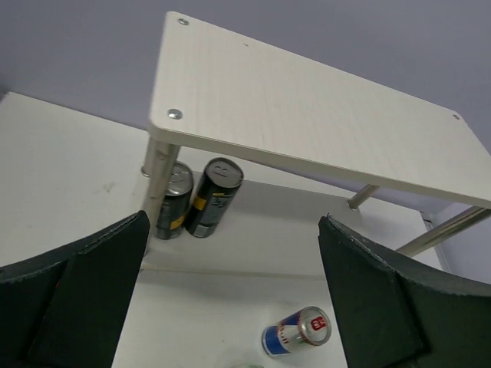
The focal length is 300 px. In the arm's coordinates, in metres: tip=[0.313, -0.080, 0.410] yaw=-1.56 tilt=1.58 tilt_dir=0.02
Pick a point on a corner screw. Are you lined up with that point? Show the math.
Corner screw: pixel (174, 114)
Going straight down, the gripper lands at: (134, 360)
Error right in the picture ~ -0.040 m (measured in the arm's xy plane; from this camera angle, the point appears right of the landing spot)
Error up in the picture ~ 0.125 m
Picture right, in the arm's axes = (cos(yaw), sin(yaw)) = (cos(-1.56), sin(-1.56)) = (0.011, -1.000)
Picture up, in the arm's axes = (-sin(yaw), cos(yaw)) = (1.000, 0.011)
Move = error right * picture right + error up * picture up = -0.040 * (0.011, -1.000) + 0.125 * (1.000, 0.011) = (0.125, 0.041) m
New position = tip + move = (0.313, -0.080) + (0.125, 0.041) = (0.438, -0.039) m
Length of the move = sqrt(0.125**2 + 0.041**2) = 0.132 m
Lined up (within 0.02 m)? 0.132 >= 0.02, so no
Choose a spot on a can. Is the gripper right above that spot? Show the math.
Can: pixel (304, 330)
Going straight down, the gripper lands at: (134, 360)
Error right in the picture ~ 0.203 m
Error up in the picture ~ 0.034 m
Picture right, in the arm's axes = (cos(yaw), sin(yaw)) = (cos(-1.56), sin(-1.56)) = (0.011, -1.000)
Picture up, in the arm's axes = (-sin(yaw), cos(yaw)) = (1.000, 0.011)
Move = error right * picture right + error up * picture up = 0.203 * (0.011, -1.000) + 0.034 * (1.000, 0.011) = (0.036, -0.203) m
New position = tip + move = (0.313, -0.080) + (0.036, -0.203) = (0.349, -0.283) m
Length of the move = sqrt(0.036**2 + (-0.203)**2) = 0.206 m
Lined up (within 0.02 m)? 0.206 >= 0.02, so no
